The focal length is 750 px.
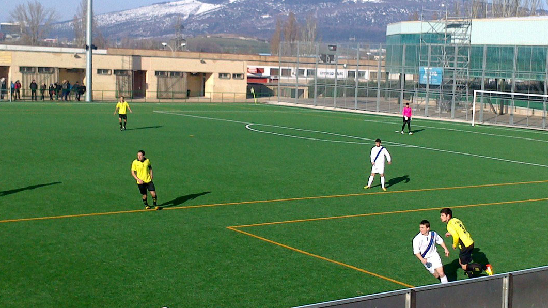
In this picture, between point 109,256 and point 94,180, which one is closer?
point 109,256

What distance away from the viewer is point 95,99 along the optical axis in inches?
2953

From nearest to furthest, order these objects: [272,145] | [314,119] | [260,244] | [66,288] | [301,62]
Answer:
[66,288] → [260,244] → [272,145] → [314,119] → [301,62]

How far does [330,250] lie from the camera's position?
16.1 m

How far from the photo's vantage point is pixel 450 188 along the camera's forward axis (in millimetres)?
24430

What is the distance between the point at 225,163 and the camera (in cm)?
2882

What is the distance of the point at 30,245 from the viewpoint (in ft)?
51.8

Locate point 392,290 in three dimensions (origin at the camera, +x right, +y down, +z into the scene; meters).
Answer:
(2.17, 2.49, 13.72)

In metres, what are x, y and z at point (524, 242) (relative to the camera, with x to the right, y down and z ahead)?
(5.82, 2.06, 17.26)

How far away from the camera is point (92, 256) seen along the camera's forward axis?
15.1 m

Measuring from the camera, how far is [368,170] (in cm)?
2789

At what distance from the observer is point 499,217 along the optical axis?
20.0 m

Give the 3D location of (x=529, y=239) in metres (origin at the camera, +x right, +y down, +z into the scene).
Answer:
(6.05, 2.03, 17.59)

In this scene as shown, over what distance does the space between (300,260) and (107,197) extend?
7998 millimetres

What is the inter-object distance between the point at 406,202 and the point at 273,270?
8350mm

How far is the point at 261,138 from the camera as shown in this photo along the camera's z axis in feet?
127

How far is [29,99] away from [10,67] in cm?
711

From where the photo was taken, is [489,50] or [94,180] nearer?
[94,180]

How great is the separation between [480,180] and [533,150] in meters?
12.5

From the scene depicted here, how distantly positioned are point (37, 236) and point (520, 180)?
17476mm

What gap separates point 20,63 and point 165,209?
58.7m

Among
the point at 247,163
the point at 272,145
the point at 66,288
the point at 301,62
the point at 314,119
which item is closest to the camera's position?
the point at 66,288
